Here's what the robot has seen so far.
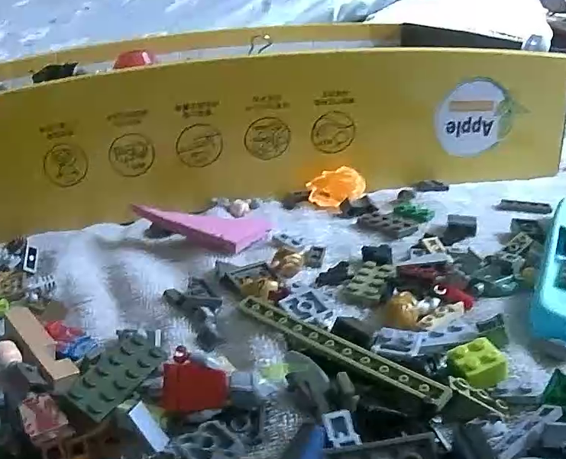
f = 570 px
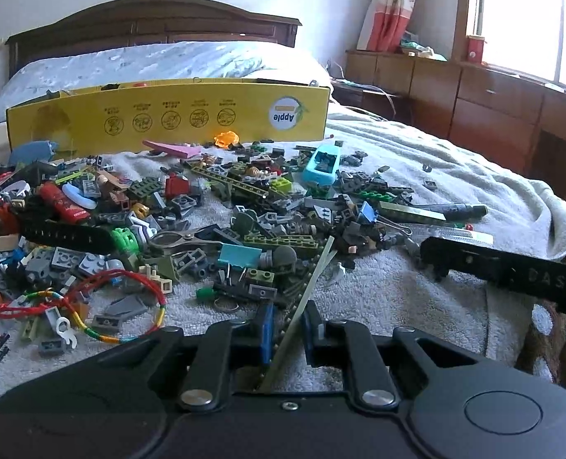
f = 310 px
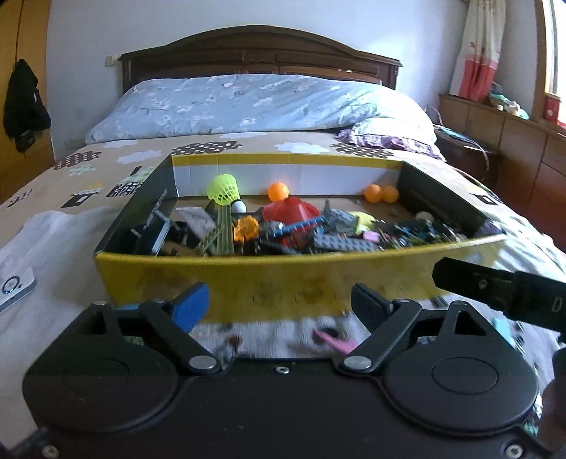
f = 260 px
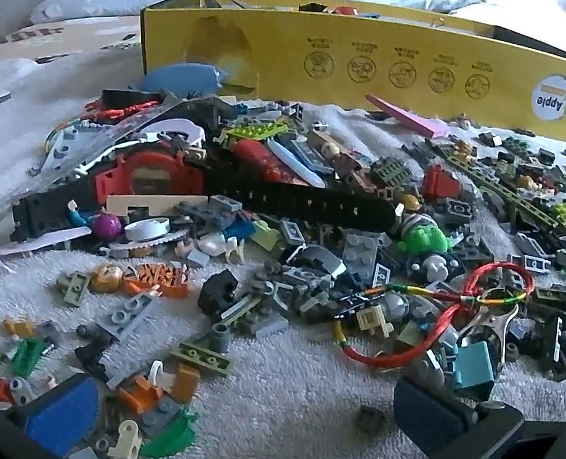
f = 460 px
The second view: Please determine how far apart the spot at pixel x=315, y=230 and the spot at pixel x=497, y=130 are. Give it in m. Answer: 1.51 metres.
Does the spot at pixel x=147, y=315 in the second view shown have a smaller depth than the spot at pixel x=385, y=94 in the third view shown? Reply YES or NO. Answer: YES.
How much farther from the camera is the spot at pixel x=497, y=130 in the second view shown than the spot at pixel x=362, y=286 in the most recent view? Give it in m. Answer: 0.99 metres.
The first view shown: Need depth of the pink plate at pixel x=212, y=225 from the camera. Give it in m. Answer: 0.29 metres.
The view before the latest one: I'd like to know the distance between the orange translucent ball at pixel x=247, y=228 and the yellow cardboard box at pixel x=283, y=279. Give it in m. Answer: 0.07 metres.
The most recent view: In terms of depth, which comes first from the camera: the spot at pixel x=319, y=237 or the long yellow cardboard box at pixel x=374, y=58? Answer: The spot at pixel x=319, y=237.
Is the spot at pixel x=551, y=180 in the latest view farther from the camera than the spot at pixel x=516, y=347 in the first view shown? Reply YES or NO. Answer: YES.
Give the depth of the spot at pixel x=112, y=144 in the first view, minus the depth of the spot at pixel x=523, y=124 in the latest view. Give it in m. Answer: -0.12 metres.
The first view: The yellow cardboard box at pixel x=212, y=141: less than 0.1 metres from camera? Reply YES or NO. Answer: NO.
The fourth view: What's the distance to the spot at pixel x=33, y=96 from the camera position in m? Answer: 0.45 metres.
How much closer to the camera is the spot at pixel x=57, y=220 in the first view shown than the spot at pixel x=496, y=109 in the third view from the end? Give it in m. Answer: 0.85 metres.
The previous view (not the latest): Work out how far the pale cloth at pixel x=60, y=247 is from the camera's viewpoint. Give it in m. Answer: 0.33 metres.
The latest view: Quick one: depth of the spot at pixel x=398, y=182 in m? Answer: 0.28 metres.
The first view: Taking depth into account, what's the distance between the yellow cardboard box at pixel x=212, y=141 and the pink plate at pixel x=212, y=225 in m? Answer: 0.07 metres.
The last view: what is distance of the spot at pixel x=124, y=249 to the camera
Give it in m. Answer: 0.21 metres.
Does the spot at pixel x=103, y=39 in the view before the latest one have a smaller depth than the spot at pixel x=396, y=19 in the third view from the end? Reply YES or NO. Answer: YES.
